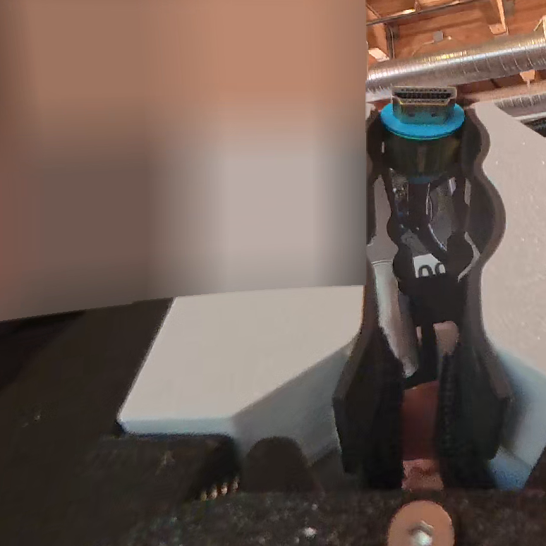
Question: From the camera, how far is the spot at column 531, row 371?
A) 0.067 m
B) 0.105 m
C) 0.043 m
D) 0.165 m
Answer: A)

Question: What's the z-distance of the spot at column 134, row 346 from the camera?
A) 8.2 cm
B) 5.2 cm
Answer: A)

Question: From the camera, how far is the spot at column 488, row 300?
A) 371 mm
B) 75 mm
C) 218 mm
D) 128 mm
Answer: B)

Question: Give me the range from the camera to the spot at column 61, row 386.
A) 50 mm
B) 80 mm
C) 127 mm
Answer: B)

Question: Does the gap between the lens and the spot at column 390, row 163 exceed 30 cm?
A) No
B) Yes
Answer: A)

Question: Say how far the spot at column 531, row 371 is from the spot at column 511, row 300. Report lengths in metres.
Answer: 0.011 m.

